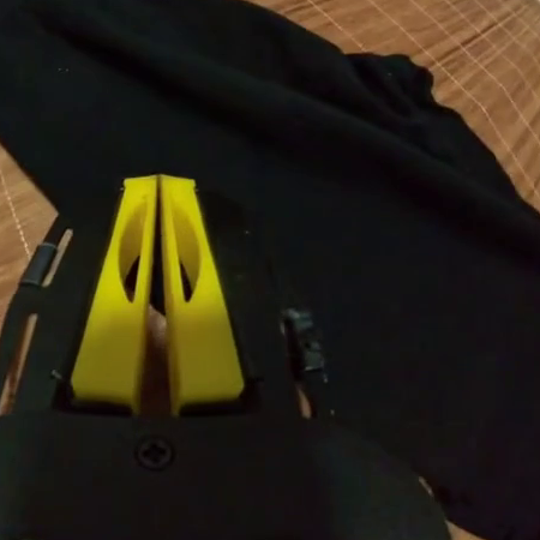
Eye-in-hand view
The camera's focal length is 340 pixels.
Question: Would the spot at 17,255 be farther from the viewpoint than the spot at 435,108? True or false?
Answer: false

Question: camera to the spot at 172,126 longer than camera to the spot at 376,60? True or false?
Answer: false

Question: Tell me the distance from the camera to the spot at 31,160. Use cm. Round it.
Answer: 18 cm

